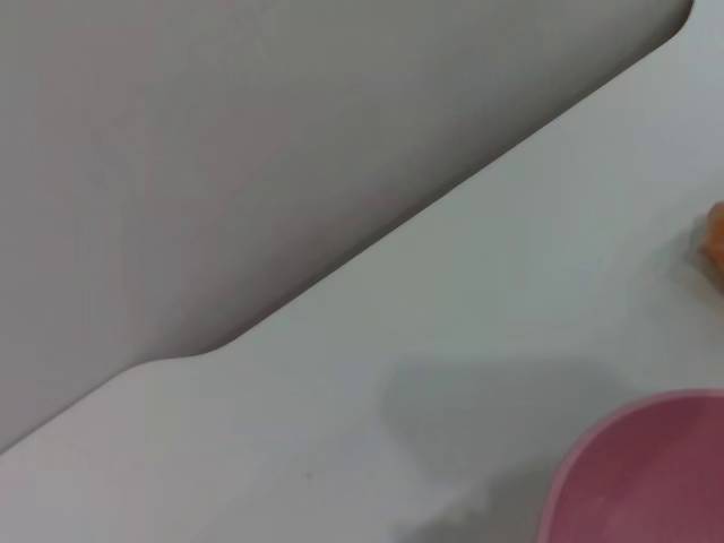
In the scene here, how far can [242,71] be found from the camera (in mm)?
288

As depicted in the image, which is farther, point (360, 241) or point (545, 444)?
point (360, 241)

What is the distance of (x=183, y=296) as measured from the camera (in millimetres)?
363

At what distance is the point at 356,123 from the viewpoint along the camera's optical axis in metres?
0.344

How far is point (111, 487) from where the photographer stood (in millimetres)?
351

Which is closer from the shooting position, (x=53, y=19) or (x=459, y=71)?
(x=53, y=19)

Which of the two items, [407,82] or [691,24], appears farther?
[691,24]

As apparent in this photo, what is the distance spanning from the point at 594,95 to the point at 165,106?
244mm

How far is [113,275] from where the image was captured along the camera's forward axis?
327 millimetres

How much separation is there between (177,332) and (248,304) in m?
0.042

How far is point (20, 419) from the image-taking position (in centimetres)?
36.5

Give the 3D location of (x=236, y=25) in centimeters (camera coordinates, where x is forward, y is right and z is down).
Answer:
(27.2, -4.6, -9.8)

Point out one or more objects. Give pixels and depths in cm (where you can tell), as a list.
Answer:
- pink bowl [651, 474]
- bread [716, 243]: 31.3 cm

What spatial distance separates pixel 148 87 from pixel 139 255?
8.8 centimetres

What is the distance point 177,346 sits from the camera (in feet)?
1.272

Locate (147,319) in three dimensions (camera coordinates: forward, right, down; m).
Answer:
(0.360, -0.108, 0.024)

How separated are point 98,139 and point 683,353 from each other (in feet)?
0.868

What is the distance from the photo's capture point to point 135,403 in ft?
1.217
